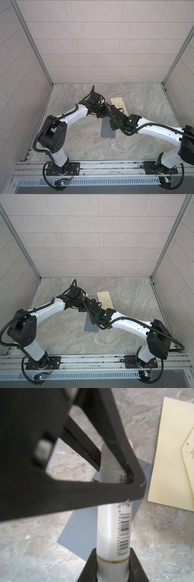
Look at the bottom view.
From fingertips to the white glue stick near 111,531, what's the distance?
1) 2.4 centimetres
2) 3.6 centimetres
Answer:
2
